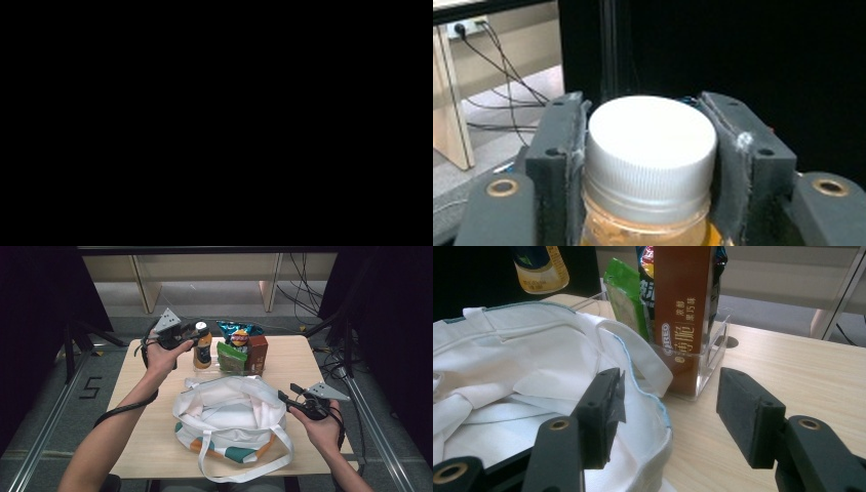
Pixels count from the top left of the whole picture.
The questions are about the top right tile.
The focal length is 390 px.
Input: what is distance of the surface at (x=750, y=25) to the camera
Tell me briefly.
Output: 1.2 m, roughly.
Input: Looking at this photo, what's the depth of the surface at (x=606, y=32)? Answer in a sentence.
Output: The depth is 1.4 m.
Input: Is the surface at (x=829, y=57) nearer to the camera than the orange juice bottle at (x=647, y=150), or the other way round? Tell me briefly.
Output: The orange juice bottle at (x=647, y=150), it seems.
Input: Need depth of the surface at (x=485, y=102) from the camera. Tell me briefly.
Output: Looks like 2.1 m.
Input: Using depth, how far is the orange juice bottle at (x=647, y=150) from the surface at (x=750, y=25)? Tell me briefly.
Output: Close to 1.2 m.
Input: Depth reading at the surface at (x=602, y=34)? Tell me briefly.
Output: Close to 1.4 m.
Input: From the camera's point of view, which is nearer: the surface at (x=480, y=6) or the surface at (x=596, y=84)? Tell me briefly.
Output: Going with the surface at (x=480, y=6).
